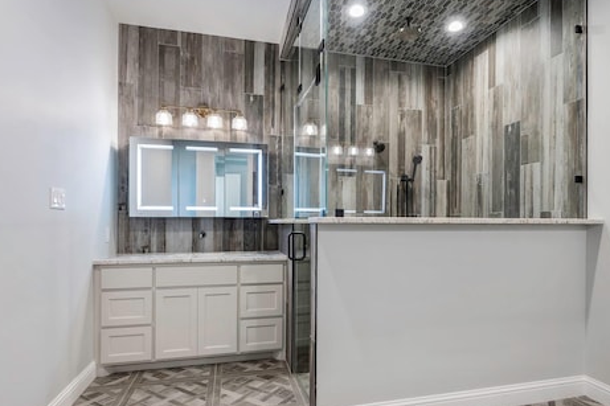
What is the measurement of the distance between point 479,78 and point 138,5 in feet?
9.75

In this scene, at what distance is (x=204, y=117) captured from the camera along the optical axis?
135 inches

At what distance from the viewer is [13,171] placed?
1706mm

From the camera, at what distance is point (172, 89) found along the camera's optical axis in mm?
3431

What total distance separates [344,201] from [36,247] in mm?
2311

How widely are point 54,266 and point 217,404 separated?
121 cm

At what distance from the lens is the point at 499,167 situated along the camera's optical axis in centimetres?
312

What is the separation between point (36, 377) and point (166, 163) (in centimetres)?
183

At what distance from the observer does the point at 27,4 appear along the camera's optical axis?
184 centimetres

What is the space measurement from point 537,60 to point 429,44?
103 centimetres

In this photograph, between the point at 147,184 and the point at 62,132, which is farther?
the point at 147,184

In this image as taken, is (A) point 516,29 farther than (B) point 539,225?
Yes

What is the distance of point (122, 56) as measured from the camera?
3.34 metres

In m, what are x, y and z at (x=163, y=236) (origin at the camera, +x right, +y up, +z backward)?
(-1.25, -0.30, -3.34)

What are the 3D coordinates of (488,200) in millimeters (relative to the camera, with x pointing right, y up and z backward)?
(1656, 18, -3244)

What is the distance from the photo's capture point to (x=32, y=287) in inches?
72.5

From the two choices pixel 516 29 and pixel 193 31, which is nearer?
pixel 516 29

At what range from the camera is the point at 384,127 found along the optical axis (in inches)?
145

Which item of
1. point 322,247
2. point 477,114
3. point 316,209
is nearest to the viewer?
point 322,247

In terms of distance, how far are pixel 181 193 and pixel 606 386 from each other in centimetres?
330

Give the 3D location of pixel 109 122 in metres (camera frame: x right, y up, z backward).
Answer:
(-1.59, 0.65, -3.12)

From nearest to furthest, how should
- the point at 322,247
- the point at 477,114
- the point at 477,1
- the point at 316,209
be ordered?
the point at 322,247 < the point at 316,209 < the point at 477,1 < the point at 477,114

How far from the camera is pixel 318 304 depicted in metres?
1.85
